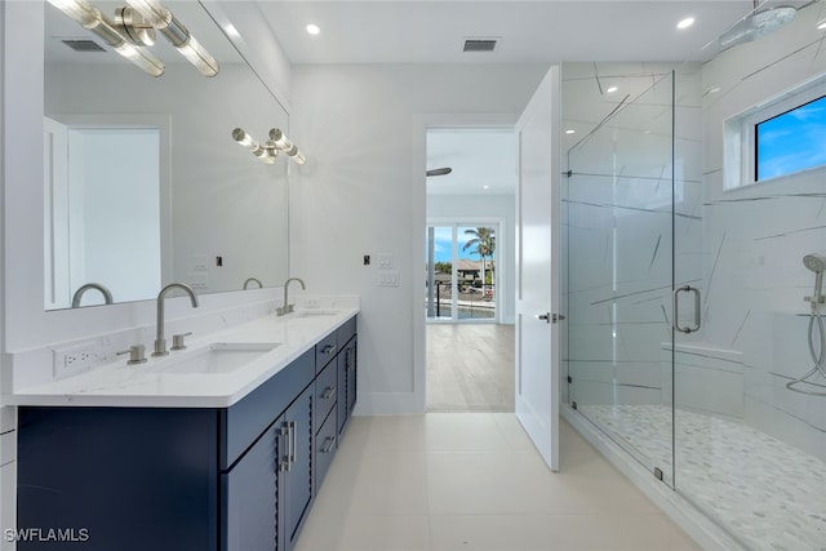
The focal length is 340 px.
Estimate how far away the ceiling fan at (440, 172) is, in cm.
488.3
